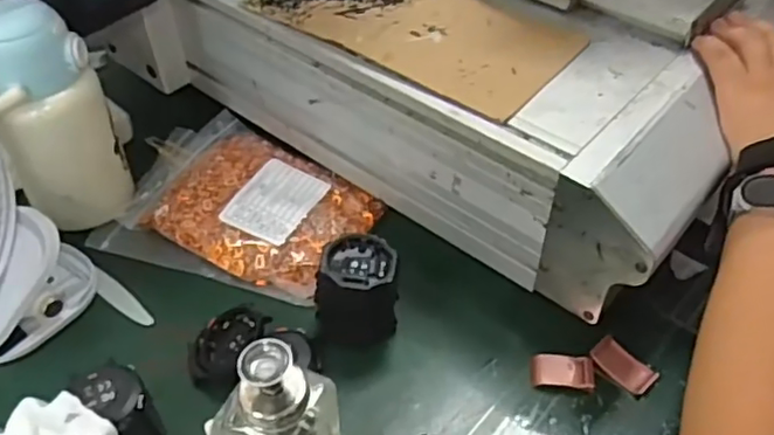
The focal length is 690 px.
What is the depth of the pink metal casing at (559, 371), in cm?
47.9
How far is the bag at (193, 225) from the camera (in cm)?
58.4
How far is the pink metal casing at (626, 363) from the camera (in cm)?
48.1
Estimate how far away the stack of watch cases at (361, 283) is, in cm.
48.5
